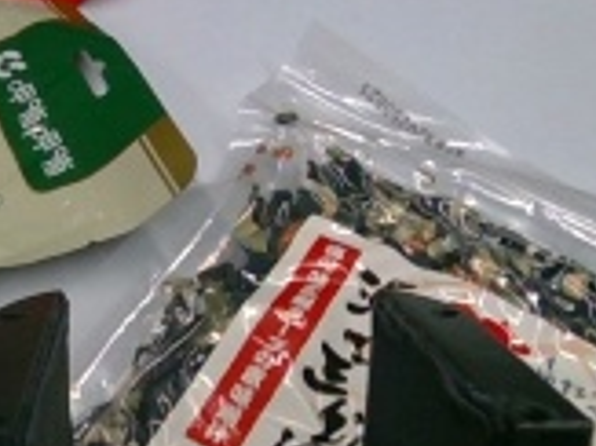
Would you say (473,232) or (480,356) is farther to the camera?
(473,232)

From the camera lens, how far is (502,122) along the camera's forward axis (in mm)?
309

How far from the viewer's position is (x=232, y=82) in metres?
0.30

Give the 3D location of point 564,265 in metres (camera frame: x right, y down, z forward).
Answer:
(0.077, 0.013, 0.251)

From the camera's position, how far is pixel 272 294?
0.722 feet

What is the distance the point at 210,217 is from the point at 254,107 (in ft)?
0.20

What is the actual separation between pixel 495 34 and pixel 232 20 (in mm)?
105

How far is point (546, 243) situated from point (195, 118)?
12.0 centimetres

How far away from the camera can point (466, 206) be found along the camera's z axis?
25.9 cm

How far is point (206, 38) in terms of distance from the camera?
308 millimetres

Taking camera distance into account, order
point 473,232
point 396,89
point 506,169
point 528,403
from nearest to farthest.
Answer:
point 528,403, point 473,232, point 506,169, point 396,89

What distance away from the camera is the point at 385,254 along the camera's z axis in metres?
0.24

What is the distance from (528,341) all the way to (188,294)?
0.307 feet

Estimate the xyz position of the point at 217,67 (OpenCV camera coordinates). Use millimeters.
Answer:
(-31, -57, 300)

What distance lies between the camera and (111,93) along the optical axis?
0.25 metres

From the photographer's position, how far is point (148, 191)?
9.12 inches

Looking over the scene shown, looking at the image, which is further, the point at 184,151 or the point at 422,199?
the point at 422,199

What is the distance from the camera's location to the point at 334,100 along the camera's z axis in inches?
11.60

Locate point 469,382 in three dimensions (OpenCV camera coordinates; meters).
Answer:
(0.016, 0.016, 0.081)

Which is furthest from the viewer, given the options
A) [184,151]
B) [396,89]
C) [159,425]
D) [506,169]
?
[396,89]

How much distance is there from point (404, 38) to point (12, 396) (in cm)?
27.9

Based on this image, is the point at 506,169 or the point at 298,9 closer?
the point at 506,169
